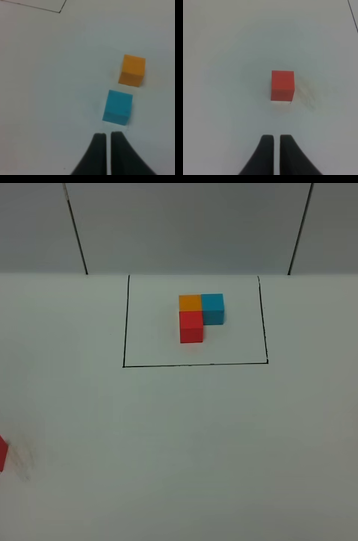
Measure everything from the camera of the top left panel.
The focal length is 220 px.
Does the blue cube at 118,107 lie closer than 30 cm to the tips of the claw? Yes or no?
yes
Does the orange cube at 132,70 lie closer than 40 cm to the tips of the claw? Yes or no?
yes
